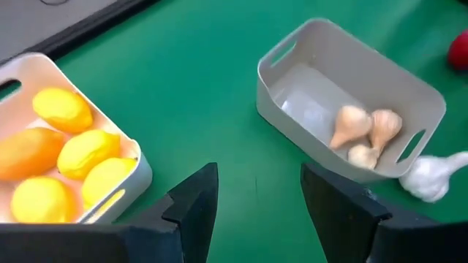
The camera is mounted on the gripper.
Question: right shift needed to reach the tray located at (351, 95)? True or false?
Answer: True

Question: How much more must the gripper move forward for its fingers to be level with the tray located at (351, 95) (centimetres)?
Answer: 26.5

